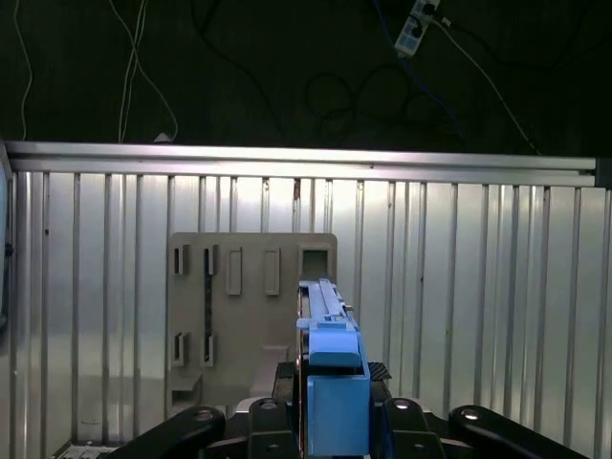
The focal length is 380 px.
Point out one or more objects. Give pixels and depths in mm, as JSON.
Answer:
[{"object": "disk", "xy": [330, 360], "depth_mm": 125}, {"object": "grey fixture plate", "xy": [250, 286], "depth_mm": 474}]

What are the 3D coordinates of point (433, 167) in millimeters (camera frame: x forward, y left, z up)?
(483, -166, 84)

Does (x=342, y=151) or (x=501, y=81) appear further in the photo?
(x=501, y=81)

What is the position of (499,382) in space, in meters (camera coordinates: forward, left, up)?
(0.487, -0.254, -0.192)

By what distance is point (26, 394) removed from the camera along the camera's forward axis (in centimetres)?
48.6

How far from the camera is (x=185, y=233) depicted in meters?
0.474

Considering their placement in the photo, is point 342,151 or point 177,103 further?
point 177,103

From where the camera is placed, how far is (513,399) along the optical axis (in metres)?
0.487

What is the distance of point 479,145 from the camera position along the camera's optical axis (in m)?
1.326

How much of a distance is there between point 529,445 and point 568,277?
48.4cm

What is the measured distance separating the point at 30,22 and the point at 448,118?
1.506 meters

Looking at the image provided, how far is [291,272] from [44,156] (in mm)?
349

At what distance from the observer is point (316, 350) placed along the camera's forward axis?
0.125 meters

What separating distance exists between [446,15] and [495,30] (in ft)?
0.597

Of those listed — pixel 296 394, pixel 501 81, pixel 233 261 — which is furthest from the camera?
pixel 501 81

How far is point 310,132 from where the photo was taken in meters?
1.322

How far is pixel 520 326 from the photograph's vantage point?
0.486 meters

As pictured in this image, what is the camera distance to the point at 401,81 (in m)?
1.314
